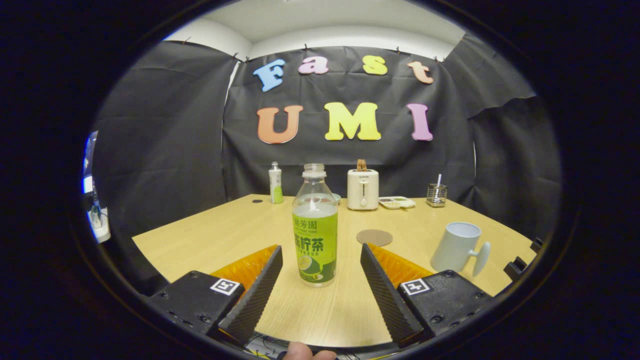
* **estimated 3D distance, the bottle seen at (314, 201) to the round coaster seen at (378, 238):** 0.256 metres
* **the bottle seen at (314, 201) physical width:** 0.051 metres
